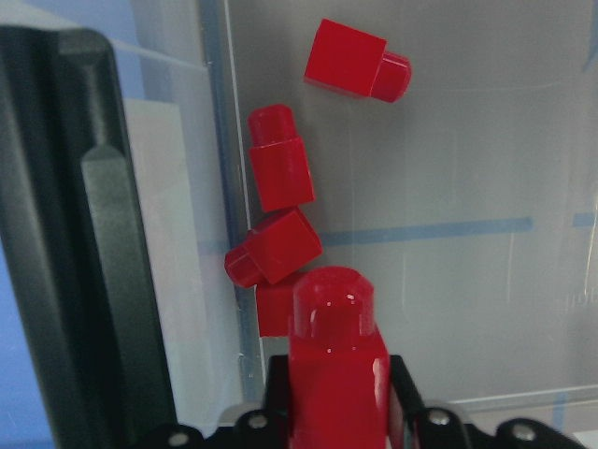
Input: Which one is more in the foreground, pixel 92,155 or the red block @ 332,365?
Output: pixel 92,155
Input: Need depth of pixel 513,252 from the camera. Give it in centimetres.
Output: 30.3 cm
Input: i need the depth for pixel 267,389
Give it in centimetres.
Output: 13.2 cm
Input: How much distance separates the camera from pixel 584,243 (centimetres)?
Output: 30.5 cm
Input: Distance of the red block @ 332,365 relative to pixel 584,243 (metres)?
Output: 0.257 m
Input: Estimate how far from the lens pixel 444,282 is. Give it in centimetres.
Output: 30.5 cm
